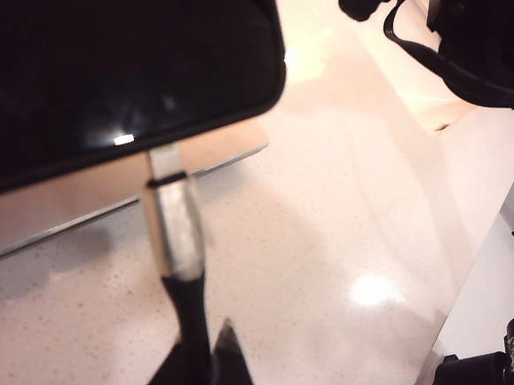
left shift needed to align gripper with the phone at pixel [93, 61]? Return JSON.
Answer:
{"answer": true}
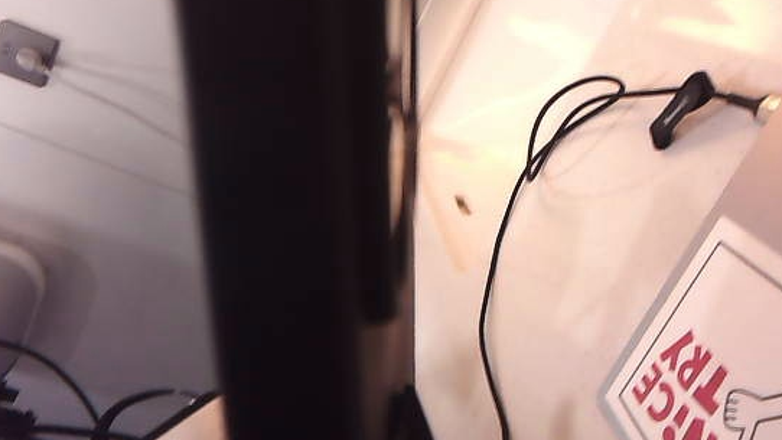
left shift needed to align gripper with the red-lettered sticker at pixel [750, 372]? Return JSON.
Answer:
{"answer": false}
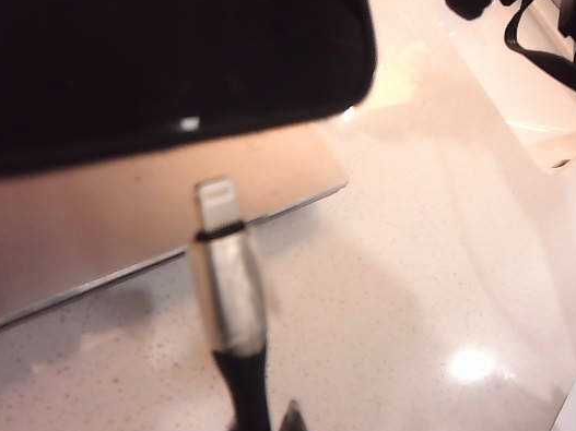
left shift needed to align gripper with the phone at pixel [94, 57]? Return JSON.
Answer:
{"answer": true}
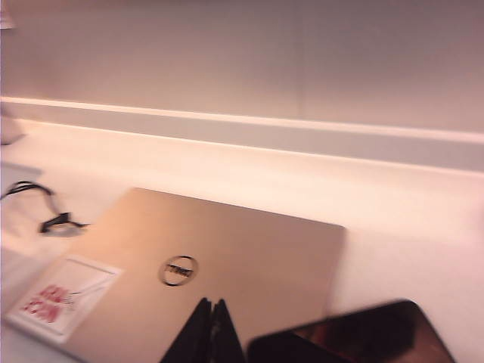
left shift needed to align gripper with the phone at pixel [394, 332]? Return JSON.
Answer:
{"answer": false}
